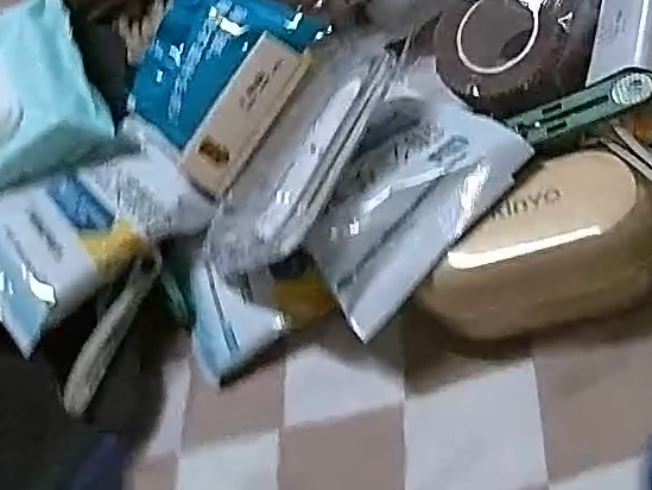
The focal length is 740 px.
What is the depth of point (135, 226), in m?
0.240
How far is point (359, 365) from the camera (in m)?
0.221
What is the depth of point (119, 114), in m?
0.281
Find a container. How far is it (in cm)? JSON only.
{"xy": [576, 242], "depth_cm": 18.2}
